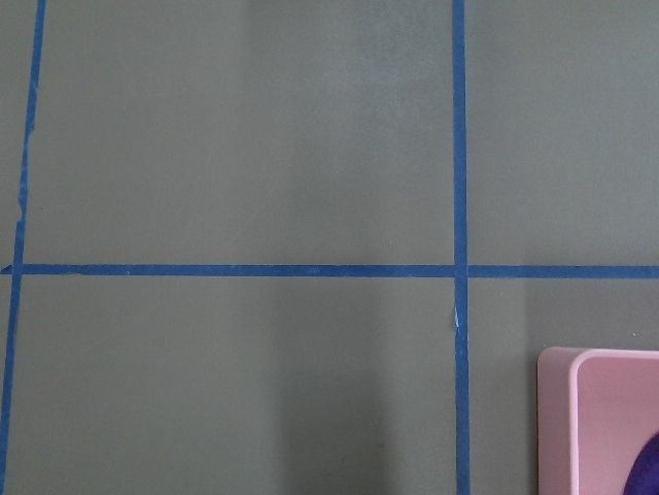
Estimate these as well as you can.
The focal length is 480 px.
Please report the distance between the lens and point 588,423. 35.7 centimeters
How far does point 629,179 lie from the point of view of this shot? 37.3 centimeters
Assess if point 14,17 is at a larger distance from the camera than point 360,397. Yes
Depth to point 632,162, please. 37.4 centimeters
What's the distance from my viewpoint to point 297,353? 39.8 centimeters
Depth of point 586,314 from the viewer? 36.8 centimeters
